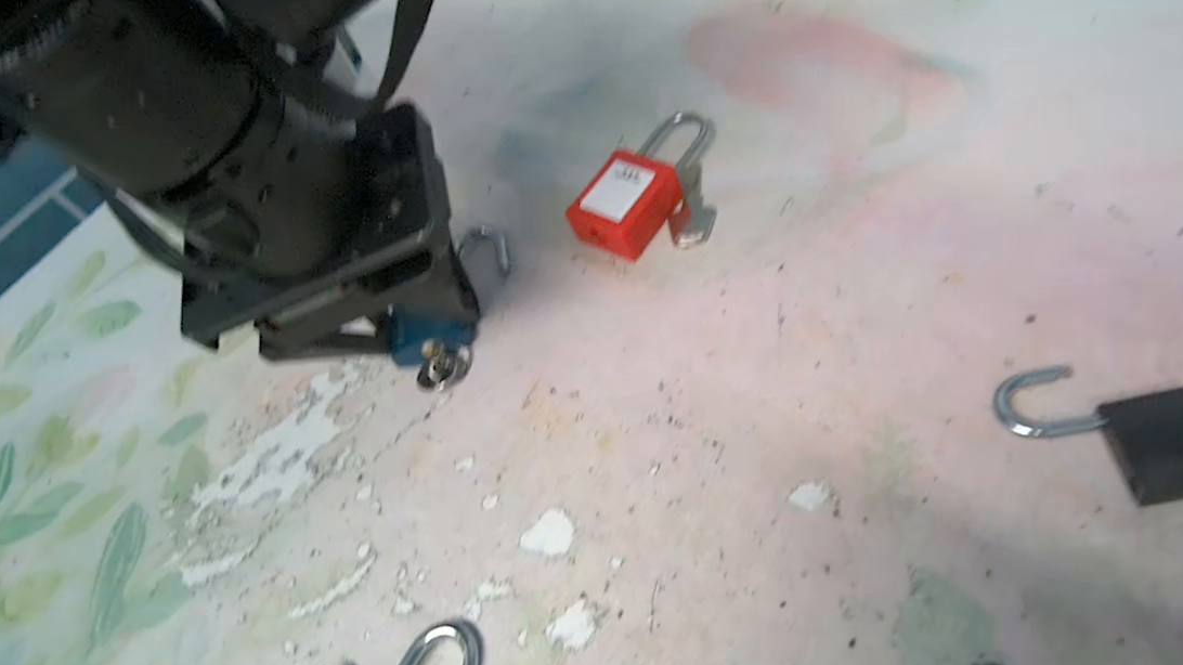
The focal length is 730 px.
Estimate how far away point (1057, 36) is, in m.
0.36
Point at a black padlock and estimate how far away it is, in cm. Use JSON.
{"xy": [1158, 429], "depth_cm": 23.2}
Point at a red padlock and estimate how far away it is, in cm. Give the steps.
Pixel: (638, 194)
Edges: (625, 149), (685, 245)
Size in pixels = sqrt((685 - 625)^2 + (245 - 149)^2) = 113 px
Physical size: about 5.5 cm
Depth = focal length * physical size / size in pixels = 730 * 5.5 / 113 = 35.5 cm
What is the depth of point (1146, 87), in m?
0.33
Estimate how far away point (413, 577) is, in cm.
28.9
